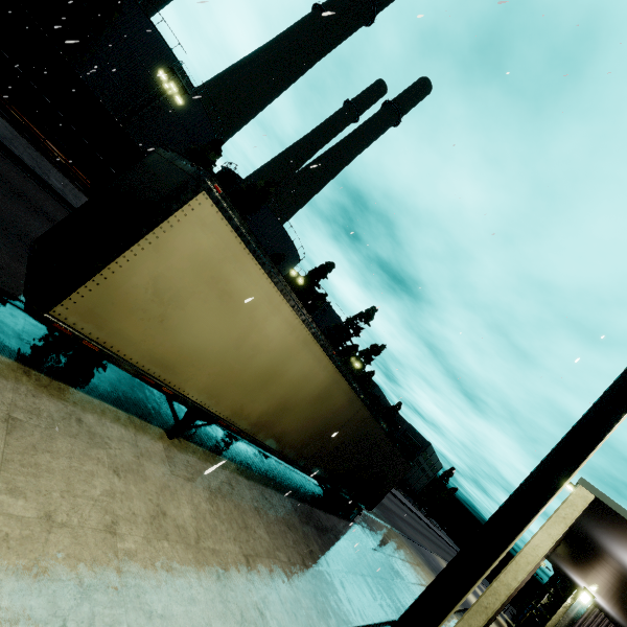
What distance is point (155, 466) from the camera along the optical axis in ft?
18.0

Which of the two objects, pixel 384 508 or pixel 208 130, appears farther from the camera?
pixel 208 130

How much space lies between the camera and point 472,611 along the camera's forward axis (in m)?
5.44

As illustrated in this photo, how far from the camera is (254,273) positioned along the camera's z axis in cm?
555

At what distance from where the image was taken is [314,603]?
21.5 feet

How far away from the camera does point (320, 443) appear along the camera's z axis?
31.4 ft

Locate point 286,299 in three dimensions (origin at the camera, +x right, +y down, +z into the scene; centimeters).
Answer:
(-50, -26, 620)

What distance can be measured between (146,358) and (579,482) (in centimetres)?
751

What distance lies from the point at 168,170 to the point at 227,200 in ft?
3.71

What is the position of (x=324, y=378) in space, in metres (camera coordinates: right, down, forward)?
(0.25, 1.58, 8.13)

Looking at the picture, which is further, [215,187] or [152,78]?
[152,78]

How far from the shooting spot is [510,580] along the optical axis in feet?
17.9

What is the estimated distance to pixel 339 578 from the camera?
8.55m

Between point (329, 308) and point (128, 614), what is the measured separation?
2248 inches

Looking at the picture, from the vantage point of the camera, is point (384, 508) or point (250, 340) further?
point (384, 508)

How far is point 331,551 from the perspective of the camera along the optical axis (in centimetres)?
959

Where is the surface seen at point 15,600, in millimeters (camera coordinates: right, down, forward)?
(-2341, 2246, 2630)

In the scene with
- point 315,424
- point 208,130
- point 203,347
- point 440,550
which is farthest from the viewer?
point 440,550

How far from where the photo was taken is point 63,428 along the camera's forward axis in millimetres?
4385

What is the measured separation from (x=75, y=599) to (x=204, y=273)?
12.5 feet

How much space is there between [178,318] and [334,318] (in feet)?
183

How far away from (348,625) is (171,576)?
5.08 metres

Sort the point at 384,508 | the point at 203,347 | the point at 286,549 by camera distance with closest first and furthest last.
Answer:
the point at 203,347 < the point at 286,549 < the point at 384,508
